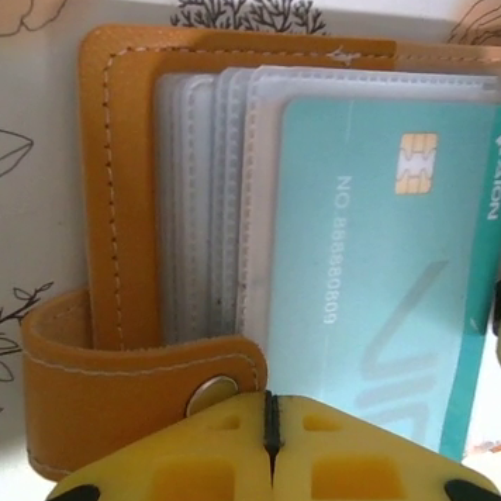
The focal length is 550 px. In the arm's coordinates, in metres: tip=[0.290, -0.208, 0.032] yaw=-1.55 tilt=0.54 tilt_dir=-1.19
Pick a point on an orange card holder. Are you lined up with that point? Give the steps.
Orange card holder: pixel (123, 165)
Going straight down, the gripper lands at: (225, 374)
Offset right in the image ≈ -0.018 m
Offset up in the image ≈ 0.044 m
Image right, in the arm's axes = (cos(yaw), sin(yaw)) = (cos(-1.55), sin(-1.55)) = (0.021, -1.000)
Image up, in the arm's axes = (-sin(yaw), cos(yaw)) = (1.000, 0.021)
Move = offset right × image right + offset up × image up = -0.018 × (0.021, -1.000) + 0.044 × (1.000, 0.021) = (0.044, 0.019) m
New position = tip + move = (0.290, -0.208) + (0.044, 0.019) = (0.334, -0.189) m
Distance to move = √(0.044² + 0.019²) = 0.048 m
Lined up (within 0.02 m)? 0.048 ≥ 0.02, so no
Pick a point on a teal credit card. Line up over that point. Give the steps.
Teal credit card: pixel (383, 263)
Going straight down, the gripper lands at: (225, 374)
Offset right in the image ≈ 0.025 m
Offset up in the image ≈ 0.023 m
Image right, in the arm's axes = (cos(yaw), sin(yaw)) = (cos(-1.55), sin(-1.55)) = (0.021, -1.000)
Image up, in the arm's axes = (-sin(yaw), cos(yaw)) = (1.000, 0.021)
Move = offset right × image right + offset up × image up = 0.025 × (0.021, -1.000) + 0.023 × (1.000, 0.021) = (0.024, -0.025) m
New position = tip + move = (0.290, -0.208) + (0.024, -0.025) = (0.314, -0.233) m
Distance to move = √(0.024² + (-0.025)²) = 0.035 m
Lined up before moving (within 0.02 m)? 0.035 ≥ 0.02, so no
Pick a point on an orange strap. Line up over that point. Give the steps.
Orange strap: pixel (144, 376)
Going straight down, the gripper lands at: (225, 374)
Offset right in the image ≈ -0.021 m
Offset up in the image ≈ 0.015 m
Image right, in the arm's axes = (cos(yaw), sin(yaw)) = (cos(-1.55), sin(-1.55)) = (0.021, -1.000)
Image up, in the arm's axes = (-sin(yaw), cos(yaw)) = (1.000, 0.021)
Move = offset right × image right + offset up × image up = -0.021 × (0.021, -1.000) + 0.015 × (1.000, 0.021) = (0.015, 0.021) m
New position = tip + move = (0.290, -0.208) + (0.015, 0.021) = (0.305, -0.187) m
Distance to move = √(0.015² + 0.021²) = 0.026 m
Lined up before moving (within 0.02 m)? 0.026 ≥ 0.02, so no
